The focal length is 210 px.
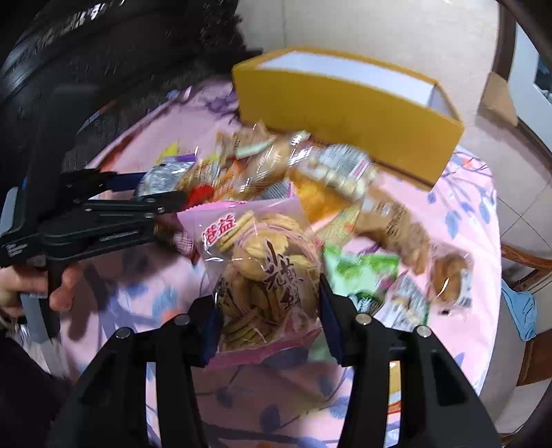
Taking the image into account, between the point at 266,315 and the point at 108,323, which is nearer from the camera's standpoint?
the point at 266,315

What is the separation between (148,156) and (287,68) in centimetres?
33.8

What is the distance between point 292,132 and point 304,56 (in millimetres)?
246

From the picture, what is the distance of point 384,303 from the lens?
0.154 metres

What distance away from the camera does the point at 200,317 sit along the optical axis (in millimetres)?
77

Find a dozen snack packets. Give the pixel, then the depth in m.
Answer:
(331, 172), 0.216 m

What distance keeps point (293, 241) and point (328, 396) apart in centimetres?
14.5

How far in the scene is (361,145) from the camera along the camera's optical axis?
257 millimetres

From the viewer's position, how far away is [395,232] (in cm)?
18.3

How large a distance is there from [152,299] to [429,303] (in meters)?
0.291

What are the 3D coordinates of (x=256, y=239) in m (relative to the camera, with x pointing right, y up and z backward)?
(-0.008, -0.007, -0.101)

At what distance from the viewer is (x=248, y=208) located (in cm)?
11.1

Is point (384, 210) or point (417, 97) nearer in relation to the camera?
point (384, 210)

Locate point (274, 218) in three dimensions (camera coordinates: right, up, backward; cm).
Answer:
(0.0, 0.4, -10.9)

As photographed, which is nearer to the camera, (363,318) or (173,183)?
(363,318)

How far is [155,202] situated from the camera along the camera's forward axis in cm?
14.1

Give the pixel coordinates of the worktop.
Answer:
[476, 221]

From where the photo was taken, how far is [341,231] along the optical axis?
0.196 m

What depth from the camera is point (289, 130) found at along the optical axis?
0.986 ft
